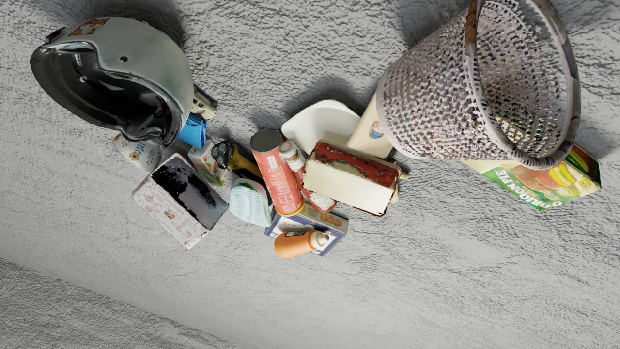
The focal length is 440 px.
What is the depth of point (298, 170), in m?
0.892
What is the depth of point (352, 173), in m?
0.776
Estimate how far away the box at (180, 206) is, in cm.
103.3
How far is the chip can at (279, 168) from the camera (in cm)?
95.5
